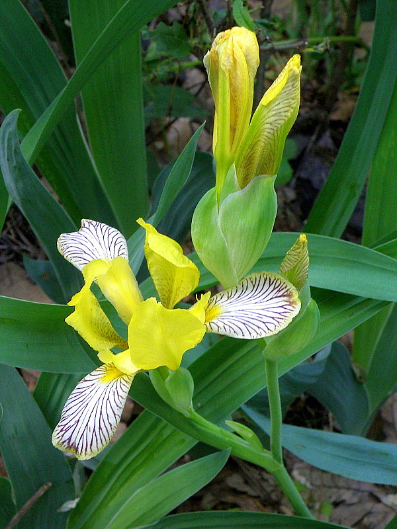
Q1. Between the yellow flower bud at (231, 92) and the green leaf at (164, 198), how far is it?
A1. 0.068 metres

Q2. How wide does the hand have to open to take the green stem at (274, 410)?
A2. 0.003 metres

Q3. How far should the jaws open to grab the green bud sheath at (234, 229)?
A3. 0.022 metres

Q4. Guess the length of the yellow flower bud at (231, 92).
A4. 0.046 metres

